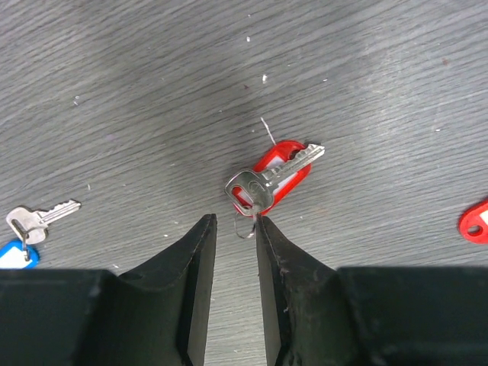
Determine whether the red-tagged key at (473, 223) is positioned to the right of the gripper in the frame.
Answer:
Yes.
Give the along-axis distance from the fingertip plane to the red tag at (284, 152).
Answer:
0.9 in.
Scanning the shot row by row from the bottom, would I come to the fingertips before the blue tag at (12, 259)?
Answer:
No.
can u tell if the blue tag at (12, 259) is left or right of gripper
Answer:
Left.
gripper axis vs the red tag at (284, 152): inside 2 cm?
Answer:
No.
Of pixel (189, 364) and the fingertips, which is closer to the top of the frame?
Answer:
The fingertips.
